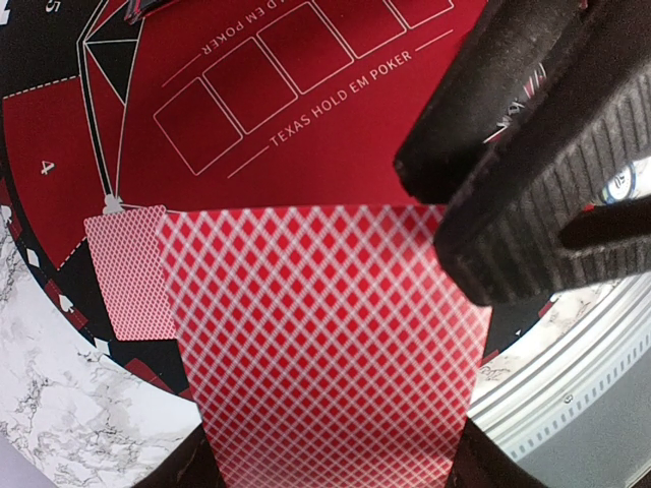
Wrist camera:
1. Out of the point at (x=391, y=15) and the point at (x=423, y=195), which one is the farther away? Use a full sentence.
Ranking the point at (x=391, y=15) and the point at (x=423, y=195) by depth, the farther comes out as the point at (x=391, y=15).
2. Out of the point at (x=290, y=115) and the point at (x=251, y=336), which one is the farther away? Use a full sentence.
Ranking the point at (x=290, y=115) and the point at (x=251, y=336) by depth, the farther comes out as the point at (x=290, y=115).
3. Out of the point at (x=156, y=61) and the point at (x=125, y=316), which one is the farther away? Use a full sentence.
Ranking the point at (x=156, y=61) and the point at (x=125, y=316) by depth, the farther comes out as the point at (x=125, y=316).
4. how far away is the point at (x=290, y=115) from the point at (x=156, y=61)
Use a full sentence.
The distance separating the point at (x=156, y=61) and the point at (x=290, y=115) is roughly 0.088 metres.
